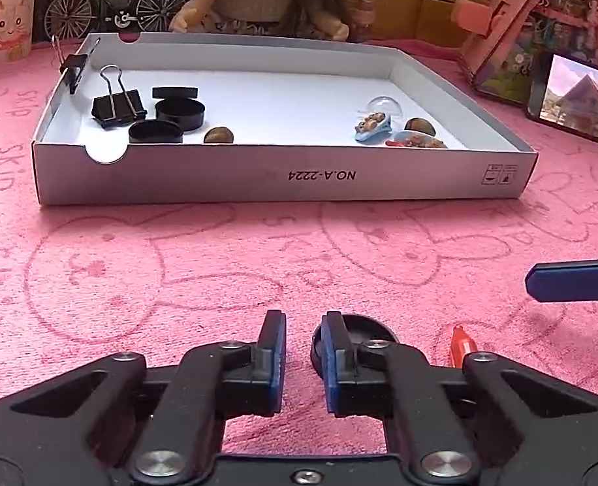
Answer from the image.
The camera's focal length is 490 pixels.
Operator: From the camera's point of view, which is nearer: pixel (487, 319) or pixel (472, 59)?
Robot: Pixel (487, 319)
Operator: What's the distance to pixel (382, 289) from the camera position?
Robot: 21.8 cm
Operator: Camera-to-pixel (482, 390) range?
Robot: 8.6 cm
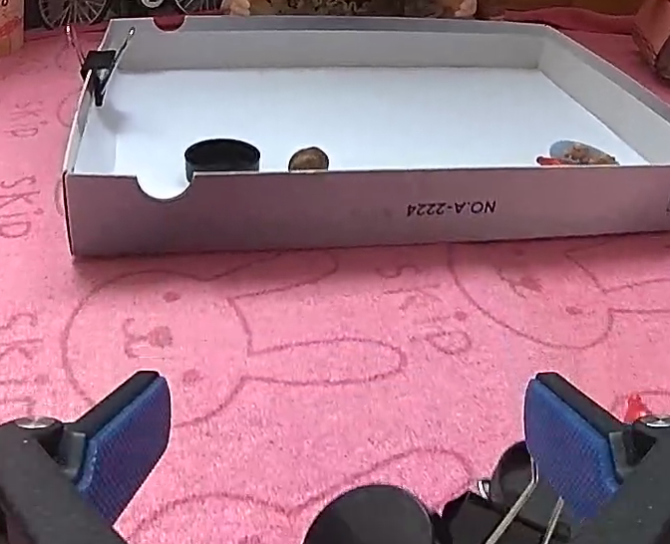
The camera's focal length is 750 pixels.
Operator: From the camera's point of view, which is nearer: pixel (278, 399) or pixel (14, 193)?
Robot: Pixel (278, 399)
Operator: What's the distance to pixel (54, 541) from the camera position?
Robot: 7.1 cm
Operator: Camera-to-pixel (27, 139) range?
Robot: 36.4 cm
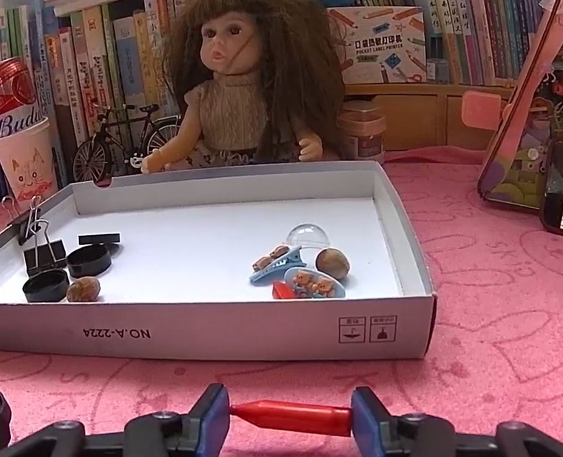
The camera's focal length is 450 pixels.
Operator: From the camera's point of view, which is nearer: pixel (489, 309) or pixel (276, 370)?
Robot: Pixel (276, 370)
Operator: What's the distance to pixel (0, 438) from the camera position?
Robot: 13.5 cm
Operator: Camera-to-pixel (214, 346) range?
Robot: 20.8 cm
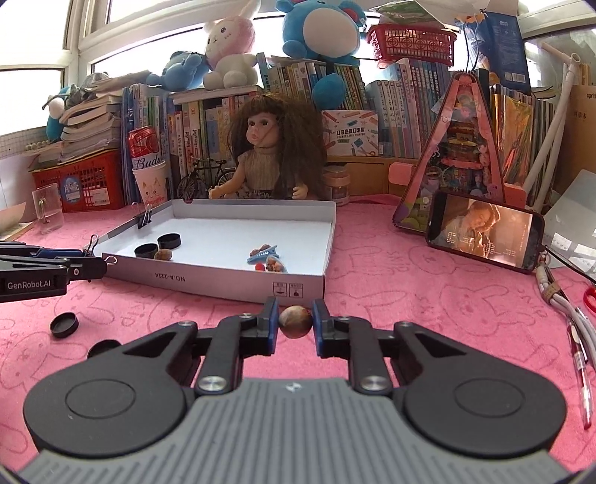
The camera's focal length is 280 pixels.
Operator: From the camera's point of view, which is nearer: pixel (296, 126) or pixel (69, 158)?
Robot: Pixel (296, 126)
Operator: What's the distance to pixel (148, 142) from the camera position?
Robot: 50.3 cm
Operator: Camera-to-pixel (331, 266) range?
Robot: 31.6 cm
